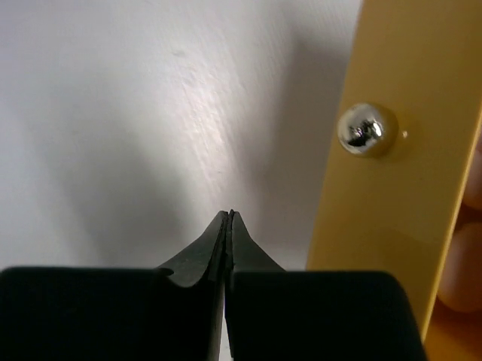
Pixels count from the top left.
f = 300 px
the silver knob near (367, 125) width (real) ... 23 millimetres
